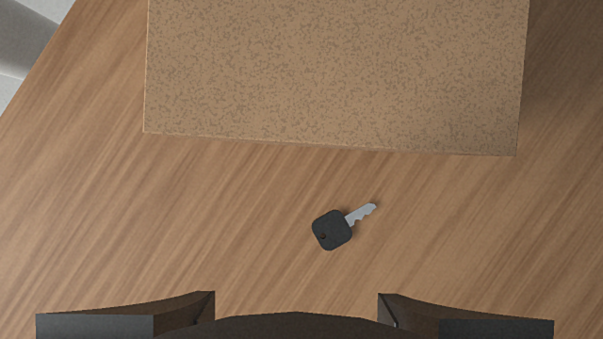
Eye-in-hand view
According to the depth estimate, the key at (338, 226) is 238 mm from the camera.
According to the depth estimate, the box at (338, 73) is 145 mm from the camera.
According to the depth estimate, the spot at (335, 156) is 240 mm from the camera.
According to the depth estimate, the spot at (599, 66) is 242 mm from the camera.
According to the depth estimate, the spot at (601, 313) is 250 mm from the camera.
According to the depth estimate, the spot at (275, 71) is 144 mm from the camera.
